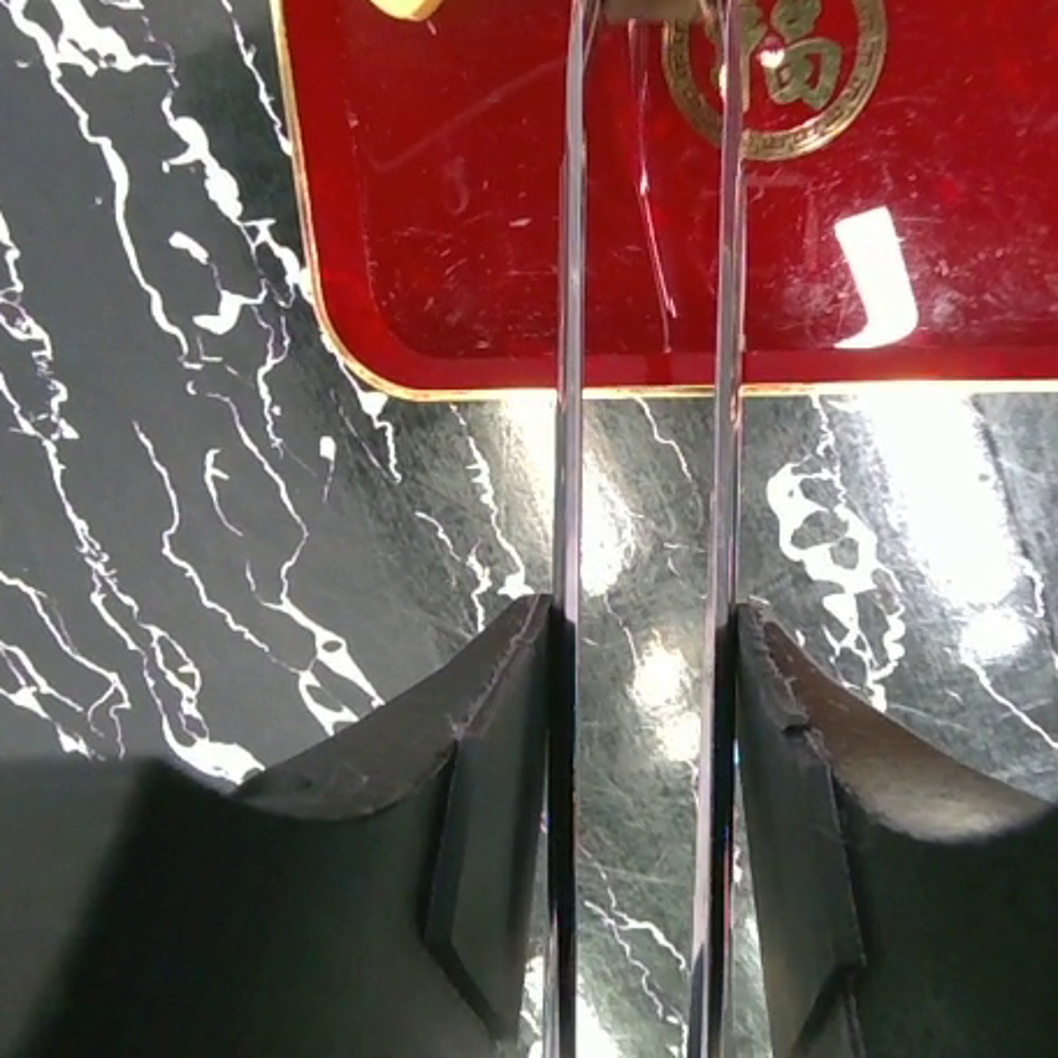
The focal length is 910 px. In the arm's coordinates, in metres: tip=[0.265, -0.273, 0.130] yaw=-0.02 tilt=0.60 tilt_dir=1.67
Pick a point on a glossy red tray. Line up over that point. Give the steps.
Glossy red tray: at (1017, 147)
Spot straight below the gripper: (683, 469)
Error right in the image ~ 0.082 m
Error up in the image ~ 0.087 m
Image right, in the arm's axes = (cos(yaw), sin(yaw)) = (cos(-0.02), sin(-0.02)) = (1.000, -0.020)
Image up, in the arm's axes = (-sin(yaw), cos(yaw)) = (0.020, 1.000)
Move = error right * image right + error up * image up = 0.082 * (1.000, -0.020) + 0.087 * (0.020, 1.000) = (0.084, 0.085) m
New position = tip + move = (0.265, -0.273) + (0.084, 0.085) = (0.349, -0.188) m
Length of the move = sqrt(0.084**2 + 0.085**2) = 0.120 m
Lined up already (within 0.02 m)? 0.120 >= 0.02, so no
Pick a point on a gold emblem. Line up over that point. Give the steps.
Gold emblem: at (810, 3)
Spot straight below the gripper: (683, 469)
Error right in the image ~ 0.030 m
Error up in the image ~ 0.120 m
Image right, in the arm's axes = (cos(yaw), sin(yaw)) = (cos(-0.02), sin(-0.02)) = (1.000, -0.020)
Image up, in the arm's axes = (-sin(yaw), cos(yaw)) = (0.020, 1.000)
Move = error right * image right + error up * image up = 0.030 * (1.000, -0.020) + 0.120 * (0.020, 1.000) = (0.032, 0.119) m
New position = tip + move = (0.265, -0.273) + (0.032, 0.119) = (0.297, -0.154) m
Length of the move = sqrt(0.032**2 + 0.119**2) = 0.123 m
Lined up already (within 0.02 m)? 0.123 >= 0.02, so no
